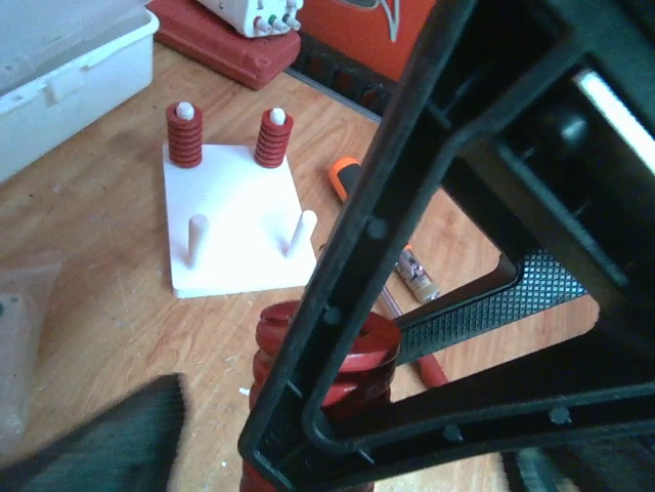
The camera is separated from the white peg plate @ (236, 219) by 35.5 centimeters.
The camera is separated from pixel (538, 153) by 4.2 centimeters.
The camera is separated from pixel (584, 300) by 45.0 centimeters.
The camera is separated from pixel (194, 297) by 32.0 centimeters.
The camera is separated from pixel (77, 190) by 34.2 centimeters.
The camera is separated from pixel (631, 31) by 3.5 centimeters.
